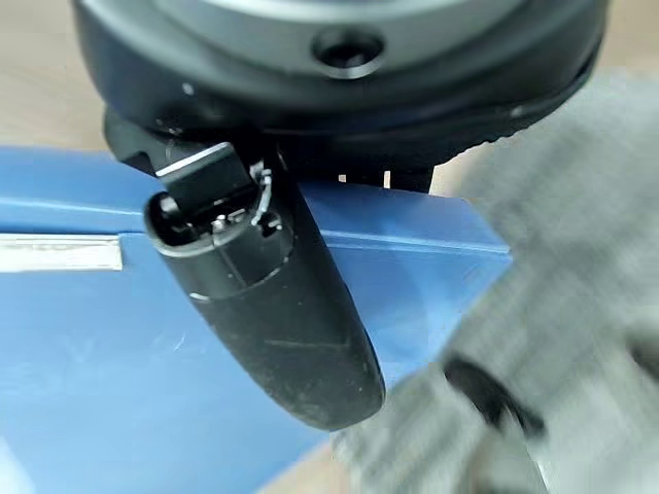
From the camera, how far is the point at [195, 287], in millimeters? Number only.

60

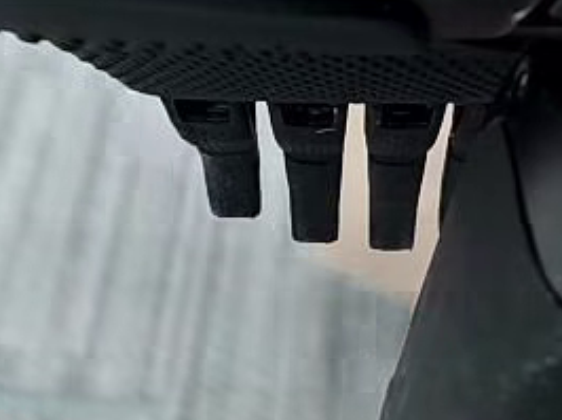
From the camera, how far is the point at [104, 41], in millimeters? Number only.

71

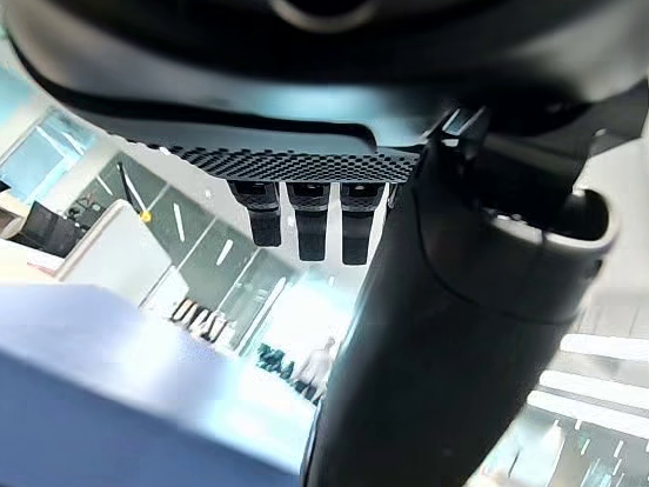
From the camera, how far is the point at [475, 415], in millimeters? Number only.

70

